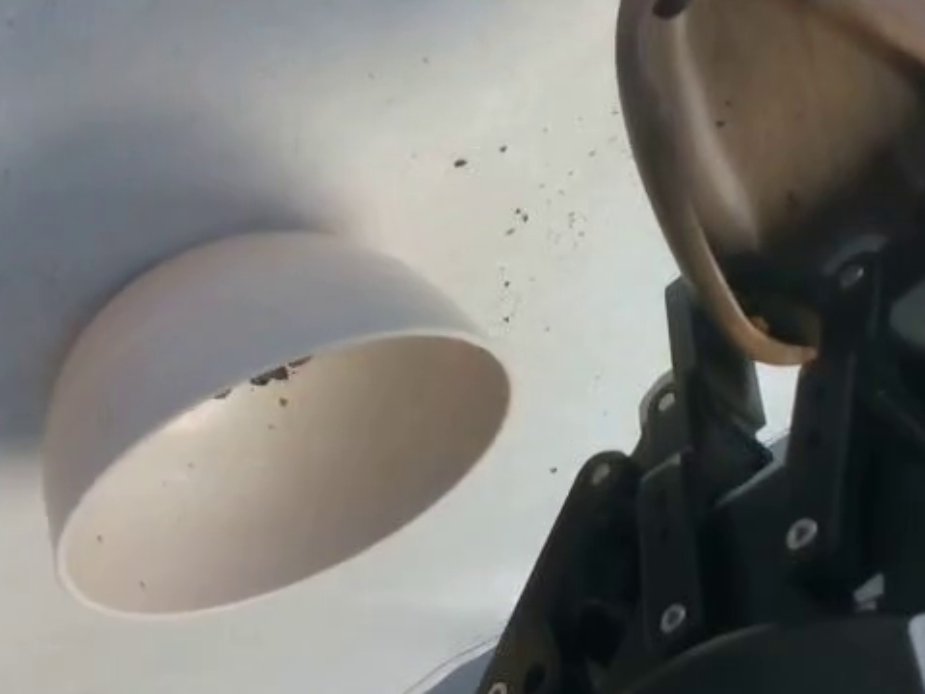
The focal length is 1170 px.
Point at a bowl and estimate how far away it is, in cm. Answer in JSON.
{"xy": [280, 440], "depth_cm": 34.9}
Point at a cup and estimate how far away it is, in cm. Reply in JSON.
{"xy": [839, 114], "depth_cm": 19.6}
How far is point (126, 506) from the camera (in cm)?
30.7
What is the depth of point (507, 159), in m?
0.321
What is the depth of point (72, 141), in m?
0.240
